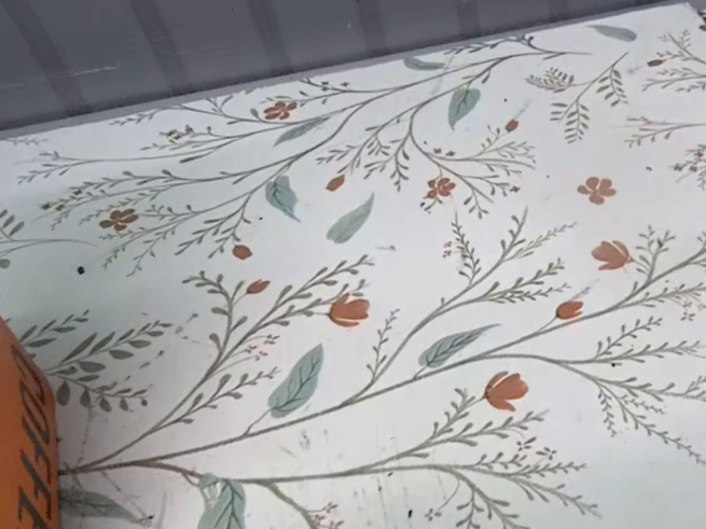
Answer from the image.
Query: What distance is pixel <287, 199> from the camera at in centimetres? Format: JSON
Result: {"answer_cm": 35.4}
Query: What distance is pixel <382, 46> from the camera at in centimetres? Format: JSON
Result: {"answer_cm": 46.4}
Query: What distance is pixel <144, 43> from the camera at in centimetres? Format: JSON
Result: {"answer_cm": 46.4}
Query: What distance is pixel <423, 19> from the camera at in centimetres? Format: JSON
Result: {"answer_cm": 45.3}
